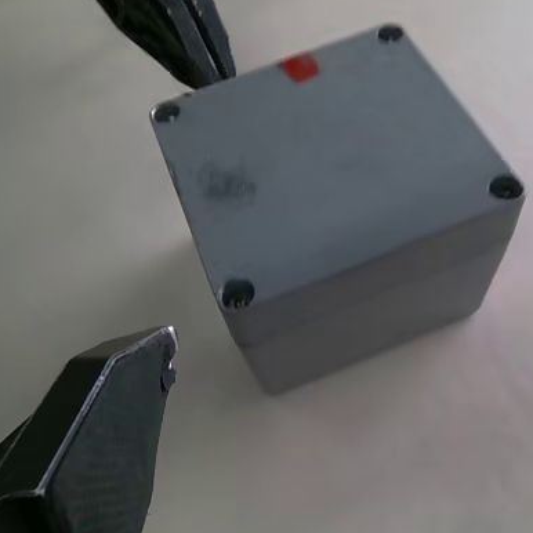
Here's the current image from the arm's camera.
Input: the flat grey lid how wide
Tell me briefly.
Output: The true width of the flat grey lid is 7.2 cm.
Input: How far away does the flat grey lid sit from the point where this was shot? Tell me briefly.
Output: The flat grey lid lies at roughly 12.8 cm from the camera.
